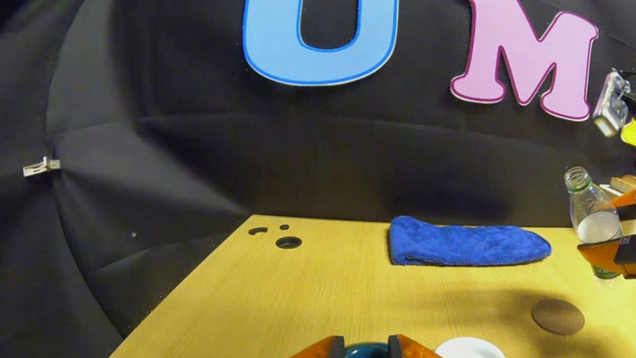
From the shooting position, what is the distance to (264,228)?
63.7 cm

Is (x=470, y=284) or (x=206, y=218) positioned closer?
(x=470, y=284)

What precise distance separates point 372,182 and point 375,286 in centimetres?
25.4

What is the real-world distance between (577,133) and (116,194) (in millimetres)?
1066

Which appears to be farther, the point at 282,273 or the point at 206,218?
the point at 206,218

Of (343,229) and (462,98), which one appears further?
(343,229)

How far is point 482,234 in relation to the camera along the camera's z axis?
52.4 cm

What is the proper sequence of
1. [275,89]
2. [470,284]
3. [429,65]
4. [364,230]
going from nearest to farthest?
[470,284] < [429,65] < [275,89] < [364,230]

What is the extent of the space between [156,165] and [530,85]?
2.719 ft

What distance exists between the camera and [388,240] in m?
0.569

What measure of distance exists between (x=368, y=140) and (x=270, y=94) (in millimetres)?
218

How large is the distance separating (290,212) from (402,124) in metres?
0.336

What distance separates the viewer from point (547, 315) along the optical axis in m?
0.270

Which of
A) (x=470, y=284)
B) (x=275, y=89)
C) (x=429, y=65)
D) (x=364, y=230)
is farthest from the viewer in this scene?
(x=364, y=230)

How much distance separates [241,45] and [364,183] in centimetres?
41.0

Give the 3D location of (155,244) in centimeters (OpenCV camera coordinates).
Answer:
(-41.8, 16.9, 62.4)

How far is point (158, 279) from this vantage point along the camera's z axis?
0.624 meters

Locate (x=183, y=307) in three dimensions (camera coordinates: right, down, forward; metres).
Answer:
(-0.208, 0.204, 0.353)

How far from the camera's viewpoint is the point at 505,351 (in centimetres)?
22.9

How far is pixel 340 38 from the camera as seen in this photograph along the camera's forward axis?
18.39 inches

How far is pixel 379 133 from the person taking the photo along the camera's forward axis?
0.537 metres

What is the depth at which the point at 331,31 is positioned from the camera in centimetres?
46.4

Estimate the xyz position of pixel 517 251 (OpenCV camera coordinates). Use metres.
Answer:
(0.379, 0.149, 0.433)
